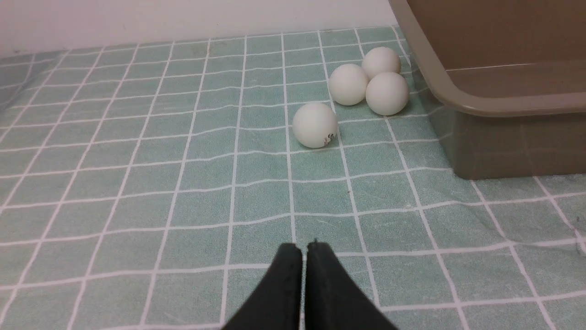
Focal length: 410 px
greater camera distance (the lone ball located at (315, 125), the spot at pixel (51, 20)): the spot at pixel (51, 20)
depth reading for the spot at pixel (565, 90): 40 centimeters
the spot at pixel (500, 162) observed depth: 31 centimeters
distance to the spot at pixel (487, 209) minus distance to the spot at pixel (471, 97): 4 centimeters
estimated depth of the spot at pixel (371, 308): 8 centimeters
